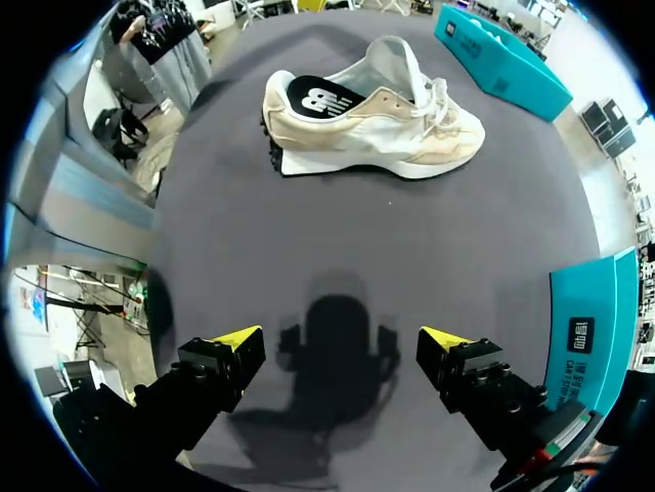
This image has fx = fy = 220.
Find the depth of the shoe near (375,108). Report lengths in m. Answer: 0.164
How far back from the lens is the point at (475,217)? Report lengths in m. Answer: 0.246
how far apart the shoe near (375,108) and the point at (261,125)
Report lengths in m. Answer: 0.186
Looking at this photo, what's the depth of the point at (403,387)? Report lengths in m. Answer: 0.207
Work out how far the point at (261,125) is from the camera's viewpoint. Report lengths in m. Answer: 0.262
Roughly how much farther back than the point at (462,372) is the point at (219,129)? Report lengths in m. Answer: 0.214
Report the depth value at the point at (455,265). Report lengths in m. Answer: 0.234
